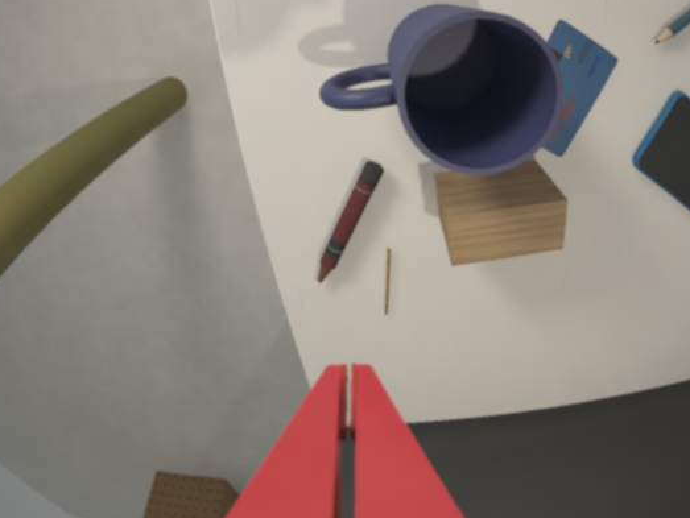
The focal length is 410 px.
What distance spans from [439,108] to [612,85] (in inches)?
5.04

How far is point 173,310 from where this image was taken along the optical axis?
130.9 centimetres

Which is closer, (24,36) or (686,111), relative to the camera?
(686,111)

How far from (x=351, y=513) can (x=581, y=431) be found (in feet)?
1.223

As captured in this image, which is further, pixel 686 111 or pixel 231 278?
pixel 231 278

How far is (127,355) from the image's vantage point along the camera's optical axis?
1.488 meters

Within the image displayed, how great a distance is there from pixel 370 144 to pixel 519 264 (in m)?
0.160

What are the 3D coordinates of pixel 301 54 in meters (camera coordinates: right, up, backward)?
(-0.028, 0.127, -0.234)

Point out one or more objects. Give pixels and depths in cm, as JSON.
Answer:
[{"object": "card", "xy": [579, 81], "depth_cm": 22.6}, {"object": "block", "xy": [500, 214], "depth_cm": 22.8}, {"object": "marker", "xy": [350, 218], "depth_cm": 28.8}, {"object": "mug", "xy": [462, 87], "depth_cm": 23.6}]

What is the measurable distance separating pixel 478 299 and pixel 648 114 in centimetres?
21.2

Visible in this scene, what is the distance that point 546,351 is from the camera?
1.266 feet

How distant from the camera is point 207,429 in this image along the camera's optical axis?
179.4 centimetres

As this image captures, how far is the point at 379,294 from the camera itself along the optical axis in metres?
0.348

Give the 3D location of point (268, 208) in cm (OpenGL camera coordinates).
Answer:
(-5.7, 3.7, -30.2)

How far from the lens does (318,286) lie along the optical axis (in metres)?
0.346

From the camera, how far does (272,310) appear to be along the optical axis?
4.199 ft

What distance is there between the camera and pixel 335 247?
11.96 inches
